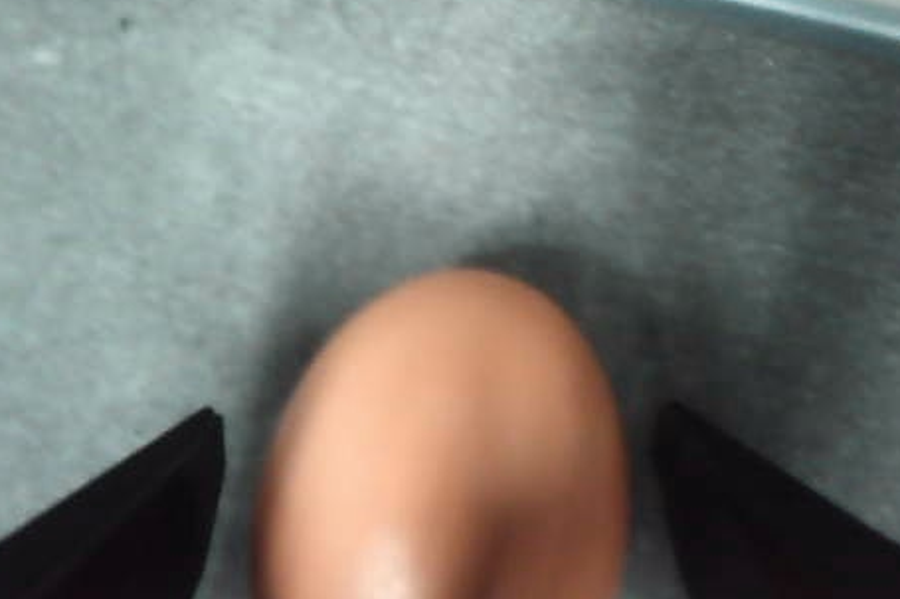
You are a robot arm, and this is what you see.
distance, fingertips to the egg at <442, 514>: 3.2 cm
